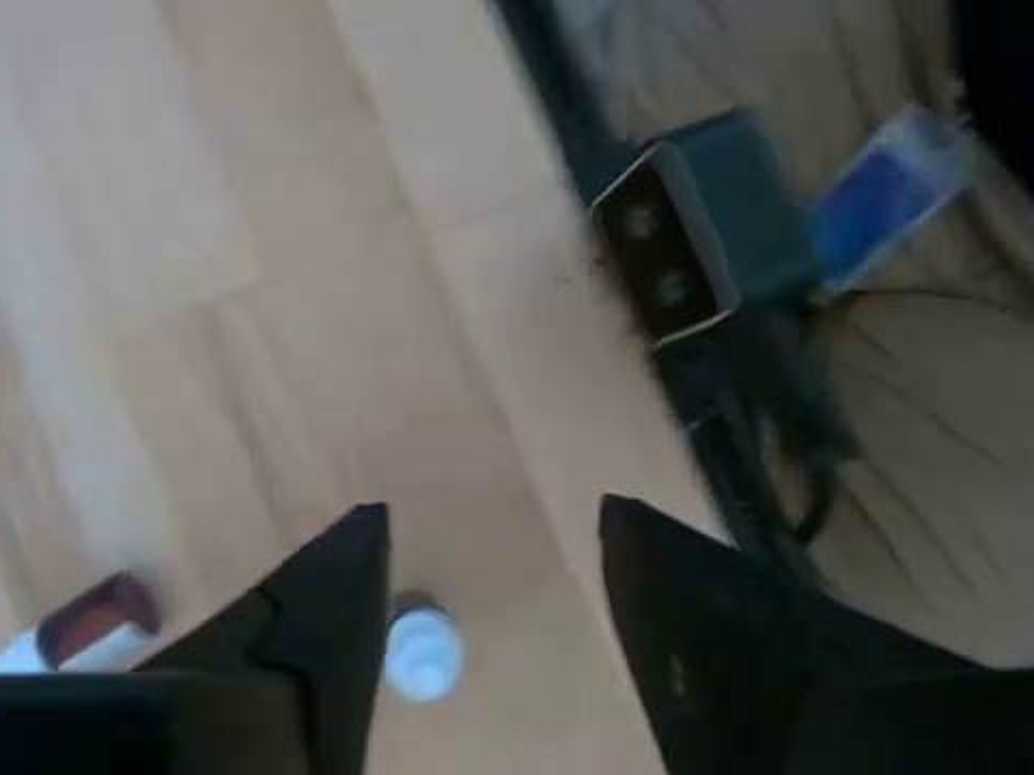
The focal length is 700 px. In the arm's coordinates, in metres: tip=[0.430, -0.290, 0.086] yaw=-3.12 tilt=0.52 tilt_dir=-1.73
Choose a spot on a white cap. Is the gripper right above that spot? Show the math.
White cap: at (423, 638)
Spot straight below the gripper: (435, 514)
Offset right in the picture ≈ -0.007 m
Offset up in the picture ≈ -0.026 m
Picture right, in the arm's axes = (cos(yaw), sin(yaw)) = (cos(-3.12), sin(-3.12)) = (-1.000, -0.022)
Picture up, in the arm's axes = (-sin(yaw), cos(yaw)) = (0.022, -1.000)
Move = offset right · picture right + offset up · picture up = -0.007 · (-1.000, -0.022) + (-0.026) · (0.022, -1.000) = (0.006, 0.026) m
Goal = tip + move = (0.430, -0.290) + (0.006, 0.026) = (0.436, -0.264) m
Length of the move = √(0.006² + 0.026²) = 0.027 m
Lined up (within 0.02 m)? 0.027 ≥ 0.02, so no
